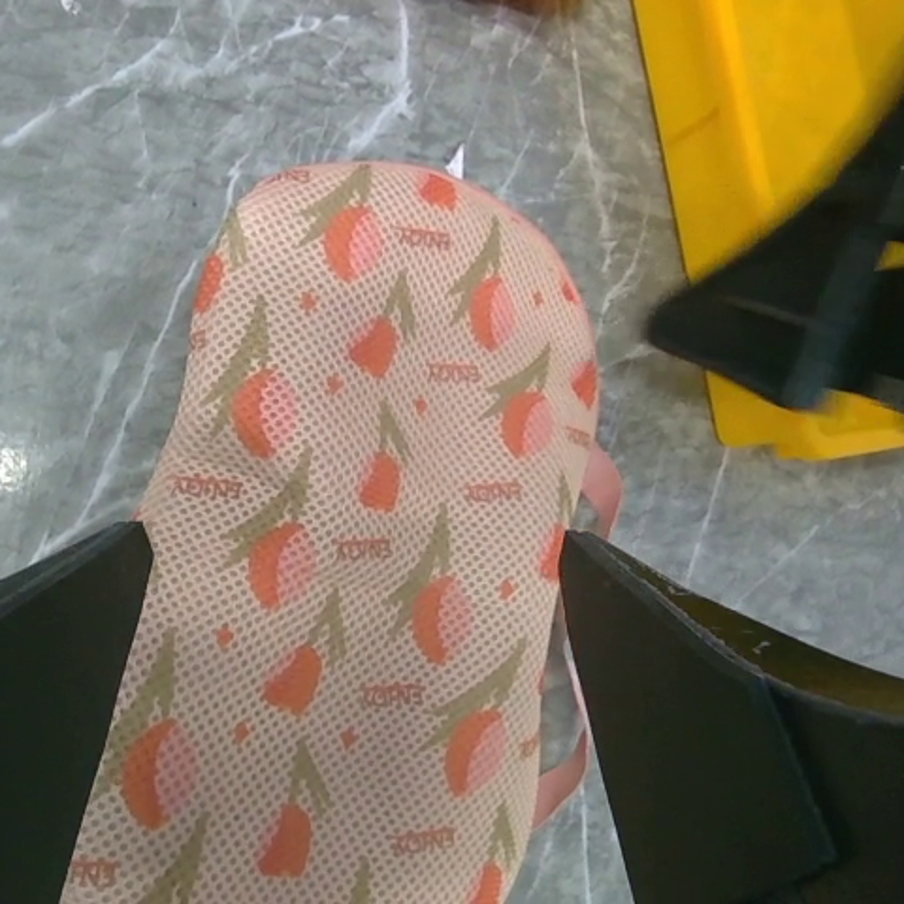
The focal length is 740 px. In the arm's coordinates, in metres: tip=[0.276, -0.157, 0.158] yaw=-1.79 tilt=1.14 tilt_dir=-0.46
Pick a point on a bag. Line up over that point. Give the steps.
Bag: at (377, 460)
Going straight down, the gripper lands at: (220, 565)
Gap right in the picture ≈ 0.054 m
Gap up in the picture ≈ 0.039 m
Picture right, in the arm's axes = (cos(yaw), sin(yaw)) = (cos(-1.79), sin(-1.79)) = (-0.217, -0.976)
Picture up, in the arm's axes = (-sin(yaw), cos(yaw)) = (0.976, -0.217)
Move = gap right * picture right + gap up * picture up = 0.054 * (-0.217, -0.976) + 0.039 * (0.976, -0.217) = (0.026, -0.061) m
New position = tip + move = (0.276, -0.157) + (0.026, -0.061) = (0.302, -0.218) m
Length of the move = sqrt(0.026^2 + (-0.061)^2) = 0.066 m
Already lined up (within 0.02 m)? 0.066 >= 0.02, so no
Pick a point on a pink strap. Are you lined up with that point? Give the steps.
Pink strap: at (603, 481)
Going straight down, the gripper lands at: (220, 565)
Gap right in the picture ≈ 0.193 m
Gap up in the picture ≈ 0.048 m
Picture right, in the arm's axes = (cos(yaw), sin(yaw)) = (cos(-1.79), sin(-1.79)) = (-0.217, -0.976)
Picture up, in the arm's axes = (-sin(yaw), cos(yaw)) = (0.976, -0.217)
Move = gap right * picture right + gap up * picture up = 0.193 * (-0.217, -0.976) + 0.048 * (0.976, -0.217) = (0.005, -0.199) m
New position = tip + move = (0.276, -0.157) + (0.005, -0.199) = (0.281, -0.356) m
Length of the move = sqrt(0.005^2 + (-0.199)^2) = 0.199 m
Lined up (within 0.02 m)? 0.199 >= 0.02, so no
